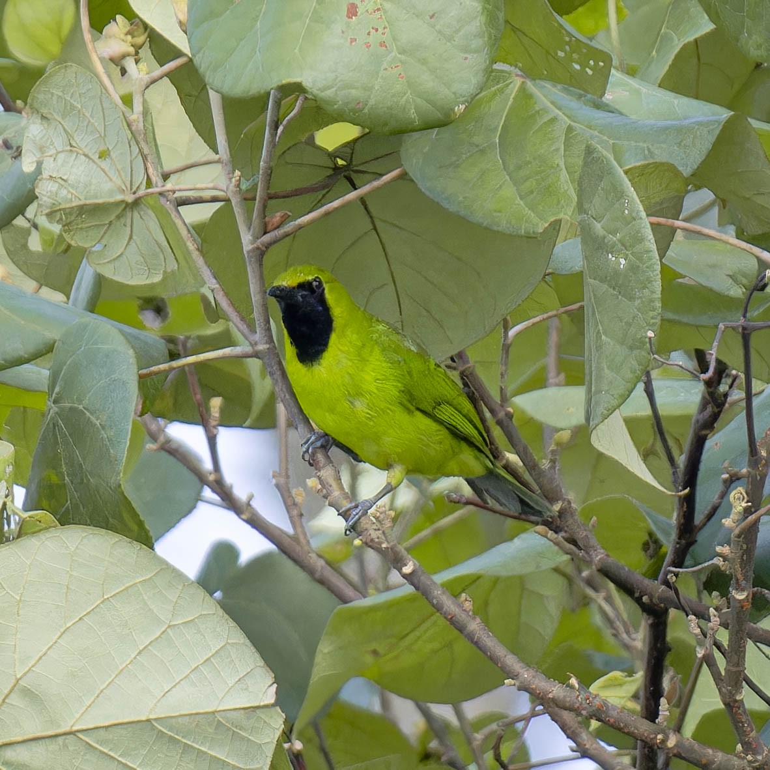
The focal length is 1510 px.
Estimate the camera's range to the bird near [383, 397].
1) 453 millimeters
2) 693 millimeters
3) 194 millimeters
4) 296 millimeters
2) 693 millimeters
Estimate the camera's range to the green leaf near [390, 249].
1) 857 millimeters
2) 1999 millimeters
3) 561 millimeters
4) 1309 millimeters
3) 561 millimeters
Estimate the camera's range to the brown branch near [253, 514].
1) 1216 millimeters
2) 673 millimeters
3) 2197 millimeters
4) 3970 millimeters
2) 673 millimeters
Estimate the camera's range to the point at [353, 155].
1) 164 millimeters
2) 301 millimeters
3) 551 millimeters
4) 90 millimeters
3) 551 millimeters
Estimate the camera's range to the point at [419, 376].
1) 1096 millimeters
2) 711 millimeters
2) 711 millimeters
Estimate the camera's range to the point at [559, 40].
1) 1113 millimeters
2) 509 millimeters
2) 509 millimeters
